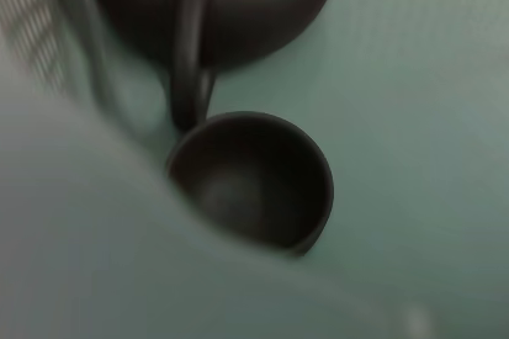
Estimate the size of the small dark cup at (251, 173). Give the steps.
Physical size: about 5.0 cm
Edges: (183, 139), (329, 212)
Size in the image = sqrt((329 - 183)^2 + (212 - 139)^2) = 163 px
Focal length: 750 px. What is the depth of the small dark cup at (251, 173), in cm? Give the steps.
Depth = focal length * physical size / size in the image = 750 * 5.0 / 163 = 23.0 cm
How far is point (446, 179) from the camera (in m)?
0.271
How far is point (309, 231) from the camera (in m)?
0.238
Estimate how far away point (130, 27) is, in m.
0.247
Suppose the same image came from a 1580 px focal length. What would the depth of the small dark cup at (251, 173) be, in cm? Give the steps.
Depth = focal length * physical size / size in the image = 1580 * 5.0 / 163 = 48.5 cm
